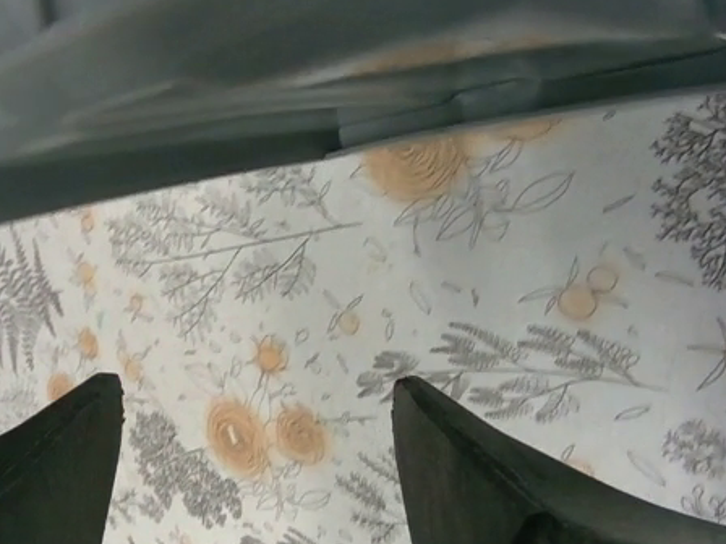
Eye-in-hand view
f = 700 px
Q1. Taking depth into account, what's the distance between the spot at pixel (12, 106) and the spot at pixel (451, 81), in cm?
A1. 14.6 centimeters

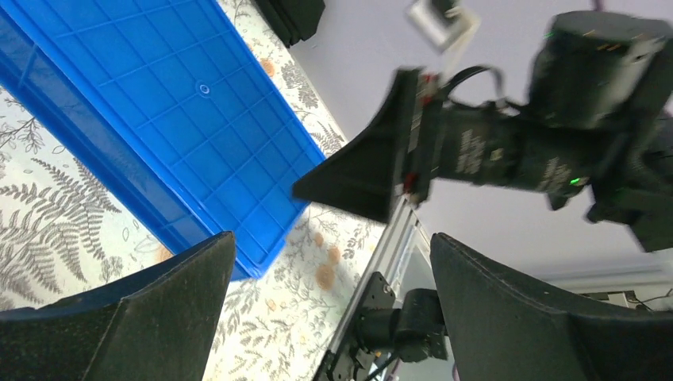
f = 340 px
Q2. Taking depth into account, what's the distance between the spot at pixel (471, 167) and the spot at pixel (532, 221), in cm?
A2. 52.0 centimeters

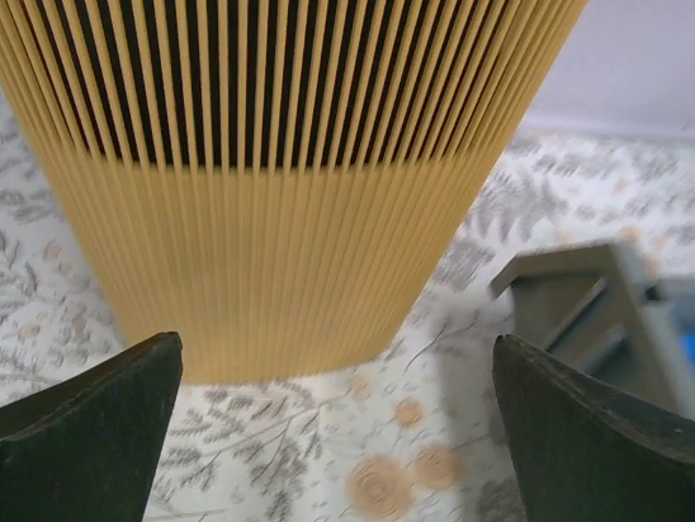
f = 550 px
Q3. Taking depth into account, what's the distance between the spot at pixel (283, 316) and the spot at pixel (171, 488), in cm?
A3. 12.2 centimeters

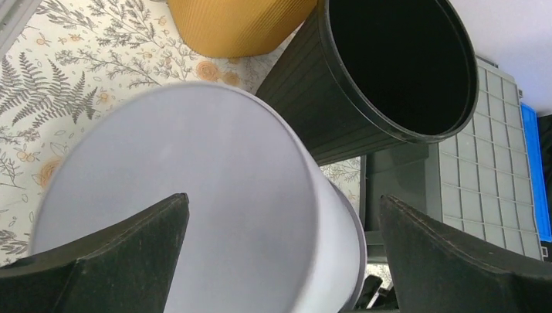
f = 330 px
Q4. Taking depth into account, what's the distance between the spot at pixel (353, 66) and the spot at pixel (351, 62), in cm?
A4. 0.8 centimeters

